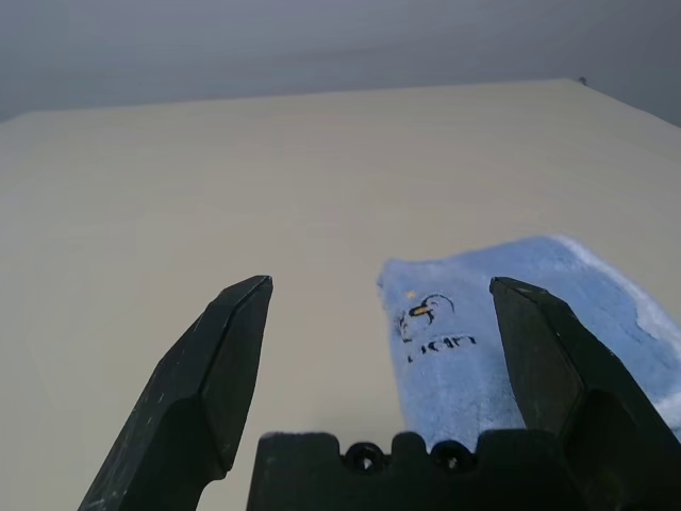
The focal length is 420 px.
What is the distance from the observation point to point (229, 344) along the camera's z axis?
0.091 meters

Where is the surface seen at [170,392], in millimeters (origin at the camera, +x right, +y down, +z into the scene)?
(-30, 25, 76)

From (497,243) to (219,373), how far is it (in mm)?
304

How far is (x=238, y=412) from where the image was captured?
0.317 feet

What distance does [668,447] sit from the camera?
0.065m

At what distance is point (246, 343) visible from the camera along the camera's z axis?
0.337ft

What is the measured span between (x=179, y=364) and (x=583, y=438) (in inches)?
3.14

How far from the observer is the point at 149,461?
0.220 ft

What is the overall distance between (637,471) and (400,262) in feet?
0.845

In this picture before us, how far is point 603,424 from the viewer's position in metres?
0.076

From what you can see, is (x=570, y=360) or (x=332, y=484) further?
(x=570, y=360)

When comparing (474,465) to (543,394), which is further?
(543,394)

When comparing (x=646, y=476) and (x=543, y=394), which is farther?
(x=543, y=394)

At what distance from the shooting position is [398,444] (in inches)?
2.52

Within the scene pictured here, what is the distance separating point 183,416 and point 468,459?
49 mm

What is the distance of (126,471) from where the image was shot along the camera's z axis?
64 millimetres

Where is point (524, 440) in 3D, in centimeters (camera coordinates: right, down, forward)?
(3.0, 2.9, 6.5)

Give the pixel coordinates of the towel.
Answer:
[500,350]
